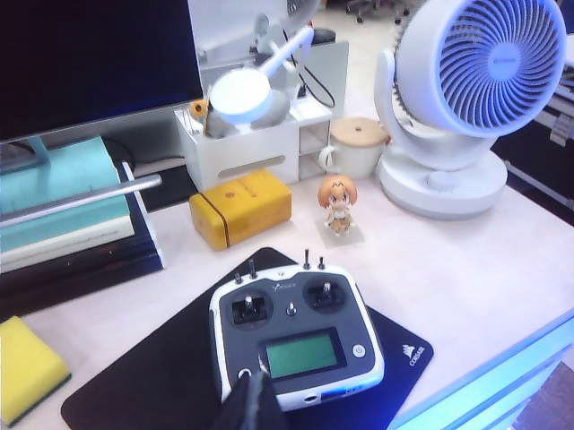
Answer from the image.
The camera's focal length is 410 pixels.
1. In a 1x2 grid whose cells are indexed by increasing x, which cell contains the sponge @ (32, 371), column 0 or column 1? Return JSON.
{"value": "column 0"}
2. If the controller is handed over to where the sponge sits, which way does it travel in the image, left or right? Return JSON.
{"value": "left"}
